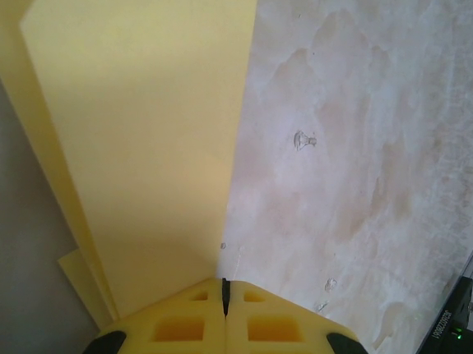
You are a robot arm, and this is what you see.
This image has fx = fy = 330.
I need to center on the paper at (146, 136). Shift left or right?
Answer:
That's left.
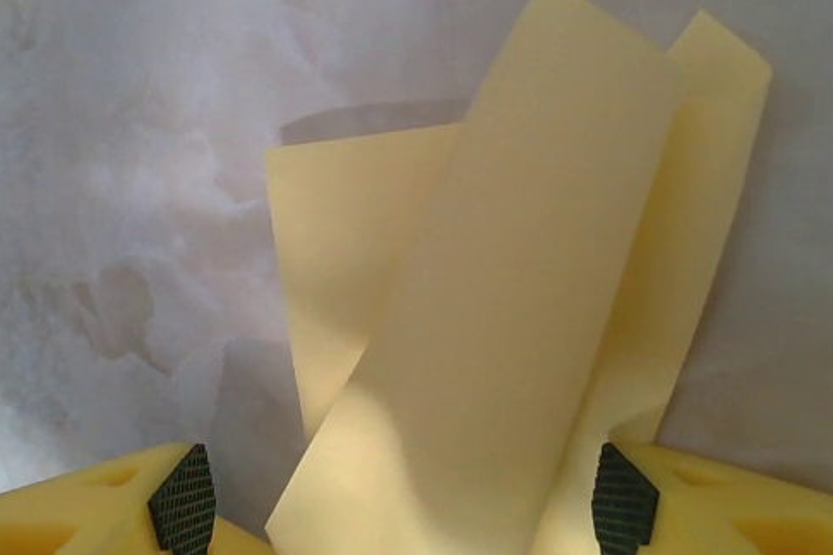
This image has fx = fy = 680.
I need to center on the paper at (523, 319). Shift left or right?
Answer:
That's right.
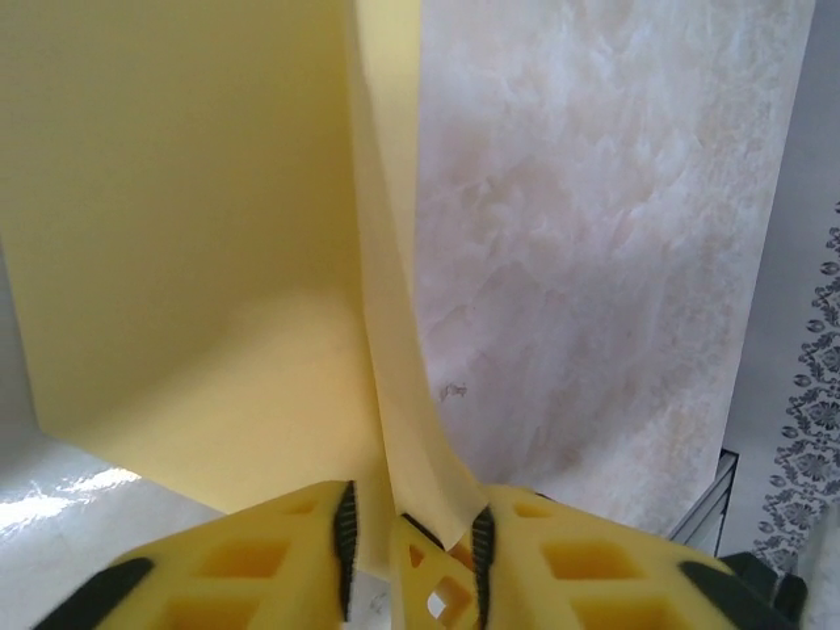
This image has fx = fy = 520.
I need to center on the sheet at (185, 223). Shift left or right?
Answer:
That's left.
